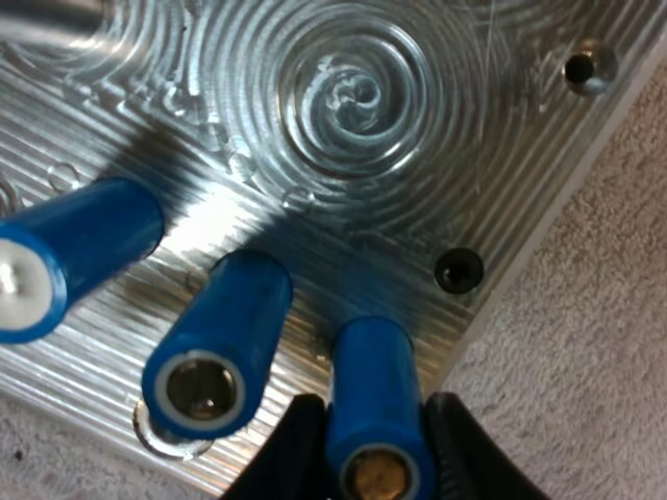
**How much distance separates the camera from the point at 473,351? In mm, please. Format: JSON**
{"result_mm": 200}

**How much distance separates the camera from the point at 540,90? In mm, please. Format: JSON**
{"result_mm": 124}

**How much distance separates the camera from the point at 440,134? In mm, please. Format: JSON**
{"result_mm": 126}

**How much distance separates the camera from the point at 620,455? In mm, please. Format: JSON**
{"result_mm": 211}

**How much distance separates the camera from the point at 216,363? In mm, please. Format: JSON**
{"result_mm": 94}

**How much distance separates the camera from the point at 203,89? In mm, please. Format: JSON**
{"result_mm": 124}

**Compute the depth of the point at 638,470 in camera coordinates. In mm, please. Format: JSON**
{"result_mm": 213}

